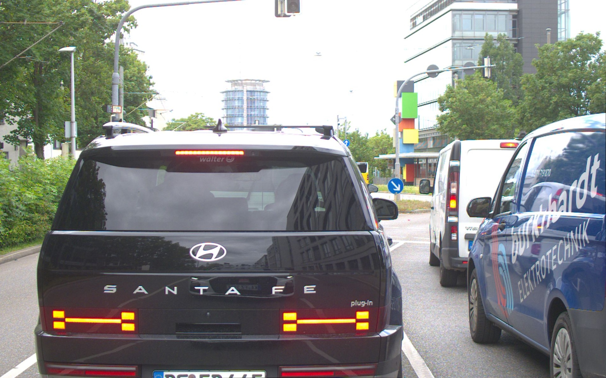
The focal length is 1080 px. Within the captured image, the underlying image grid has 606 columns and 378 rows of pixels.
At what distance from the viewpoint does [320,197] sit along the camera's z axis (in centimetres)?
482

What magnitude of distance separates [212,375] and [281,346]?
1.13 ft

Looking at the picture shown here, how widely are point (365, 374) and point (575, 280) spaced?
183 cm

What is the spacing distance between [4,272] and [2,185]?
249 cm

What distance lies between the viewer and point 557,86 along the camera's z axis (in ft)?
214

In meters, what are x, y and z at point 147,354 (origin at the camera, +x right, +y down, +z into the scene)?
(-0.69, 0.76, 4.88)

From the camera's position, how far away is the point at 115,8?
1933 inches

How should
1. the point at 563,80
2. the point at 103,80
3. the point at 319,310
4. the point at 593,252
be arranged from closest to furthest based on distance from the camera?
the point at 319,310 < the point at 593,252 < the point at 103,80 < the point at 563,80

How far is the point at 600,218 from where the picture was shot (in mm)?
5980

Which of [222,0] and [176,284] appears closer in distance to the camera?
[176,284]

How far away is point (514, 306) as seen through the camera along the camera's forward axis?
26.6 feet

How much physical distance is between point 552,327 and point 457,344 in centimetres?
278

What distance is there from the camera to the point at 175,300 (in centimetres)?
493

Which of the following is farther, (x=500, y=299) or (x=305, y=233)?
(x=500, y=299)

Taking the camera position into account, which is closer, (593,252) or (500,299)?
(593,252)

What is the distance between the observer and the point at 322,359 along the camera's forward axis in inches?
196

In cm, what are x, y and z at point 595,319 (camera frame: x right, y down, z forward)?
(161, 73, 591)

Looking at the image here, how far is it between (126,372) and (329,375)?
0.92 meters

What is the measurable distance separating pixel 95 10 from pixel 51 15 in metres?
4.53

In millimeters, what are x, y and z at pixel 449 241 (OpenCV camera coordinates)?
(1964, 745, 14302)

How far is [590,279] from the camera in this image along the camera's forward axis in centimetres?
600

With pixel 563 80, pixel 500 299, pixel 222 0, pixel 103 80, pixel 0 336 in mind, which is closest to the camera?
pixel 500 299

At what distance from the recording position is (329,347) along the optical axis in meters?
4.90
